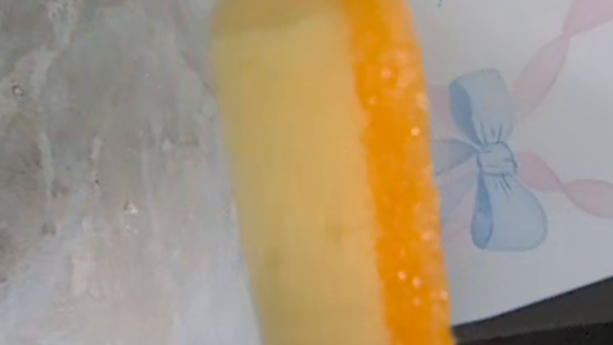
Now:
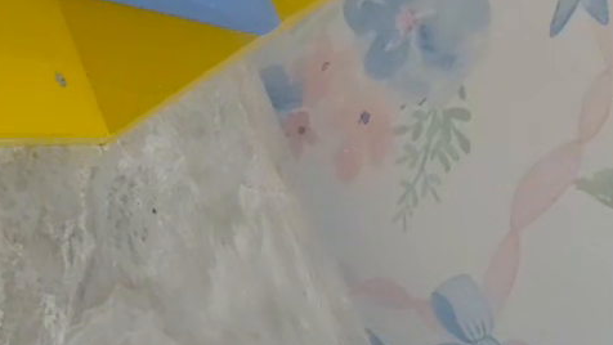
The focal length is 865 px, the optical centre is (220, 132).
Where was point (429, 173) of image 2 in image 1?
out of view
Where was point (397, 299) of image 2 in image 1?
hidden
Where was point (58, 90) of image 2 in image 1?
out of view
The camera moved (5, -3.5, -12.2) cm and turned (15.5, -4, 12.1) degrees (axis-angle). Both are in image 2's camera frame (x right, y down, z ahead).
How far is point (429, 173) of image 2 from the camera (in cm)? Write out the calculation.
Same point in image 1: out of view, so can't triangulate
Estimated depth ≈ 83.7 cm
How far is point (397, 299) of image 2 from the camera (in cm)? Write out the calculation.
Same point in image 1: hidden, so can't triangulate
Estimated depth ≈ 84.4 cm
